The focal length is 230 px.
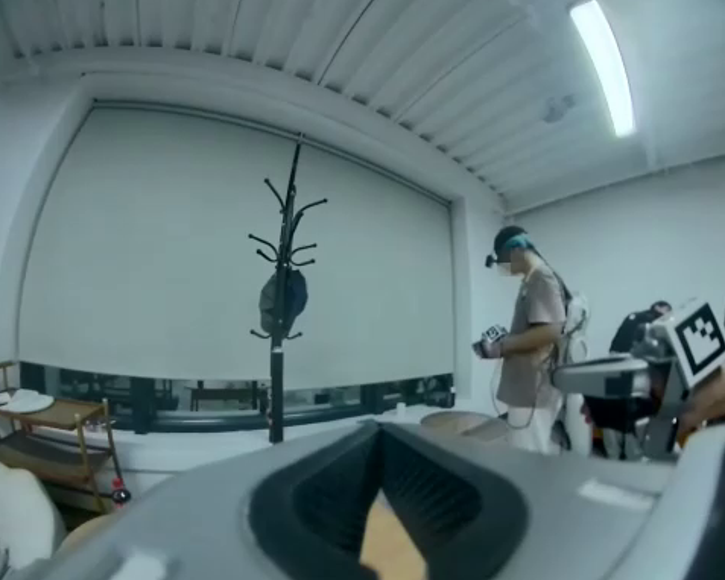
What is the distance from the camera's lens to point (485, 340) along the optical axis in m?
1.02

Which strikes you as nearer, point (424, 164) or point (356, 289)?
point (356, 289)

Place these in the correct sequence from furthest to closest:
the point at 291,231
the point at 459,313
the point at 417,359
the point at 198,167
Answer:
the point at 459,313, the point at 417,359, the point at 198,167, the point at 291,231

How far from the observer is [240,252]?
1348mm

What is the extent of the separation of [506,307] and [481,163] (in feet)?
5.52

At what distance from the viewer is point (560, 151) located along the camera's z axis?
1687 millimetres

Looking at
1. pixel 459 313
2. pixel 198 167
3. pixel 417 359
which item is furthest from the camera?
pixel 459 313

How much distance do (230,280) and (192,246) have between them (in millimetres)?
309

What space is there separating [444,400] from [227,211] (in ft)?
7.30

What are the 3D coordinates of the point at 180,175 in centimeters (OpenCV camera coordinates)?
(-116.9, -75.4, 119.5)

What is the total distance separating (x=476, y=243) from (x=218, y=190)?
238.3 centimetres

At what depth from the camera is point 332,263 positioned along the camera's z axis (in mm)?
1655

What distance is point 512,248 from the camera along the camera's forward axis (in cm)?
110.9

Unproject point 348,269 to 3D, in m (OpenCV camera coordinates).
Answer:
(-0.102, -0.156, 1.717)

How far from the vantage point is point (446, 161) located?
2140 millimetres

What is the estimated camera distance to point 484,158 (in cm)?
210.4

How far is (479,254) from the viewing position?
230.9 cm

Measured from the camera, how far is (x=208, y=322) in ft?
3.92

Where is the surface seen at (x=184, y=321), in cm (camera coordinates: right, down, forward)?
(-101.4, 16.2, 112.4)

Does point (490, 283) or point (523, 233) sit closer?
point (523, 233)

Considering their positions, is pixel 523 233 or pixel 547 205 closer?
pixel 523 233

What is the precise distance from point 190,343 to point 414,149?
2.30 m

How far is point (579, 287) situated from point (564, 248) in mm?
499
